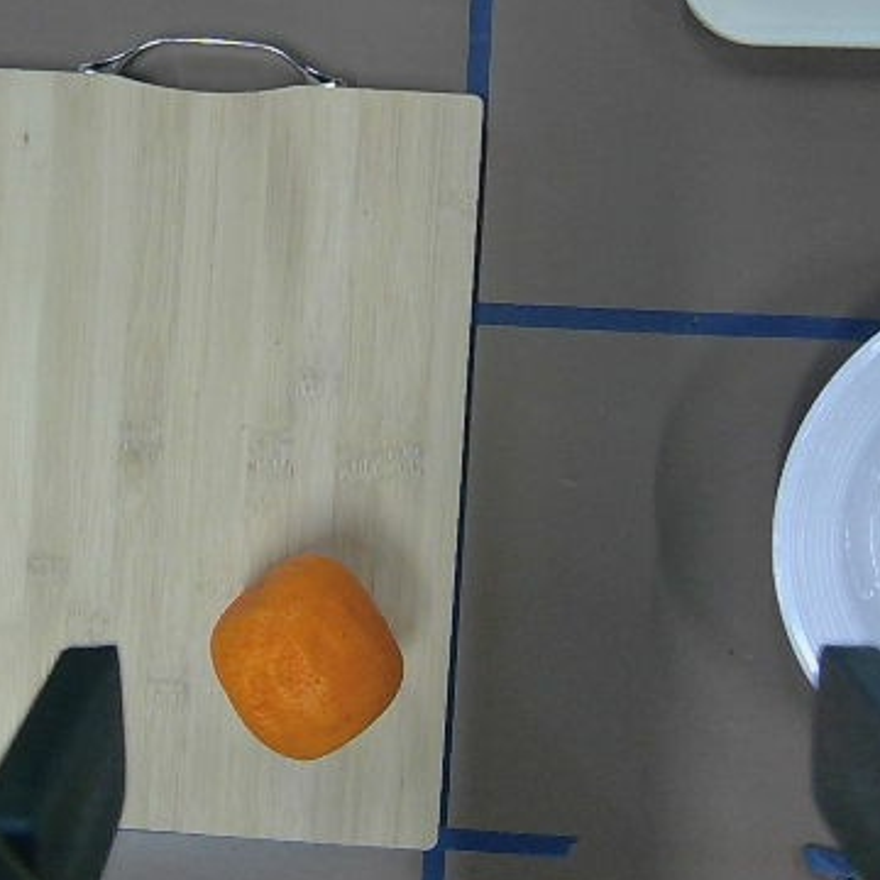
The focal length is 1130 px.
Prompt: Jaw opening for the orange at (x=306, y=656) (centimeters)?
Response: 6.6 cm

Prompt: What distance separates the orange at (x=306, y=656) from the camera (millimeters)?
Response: 428 mm

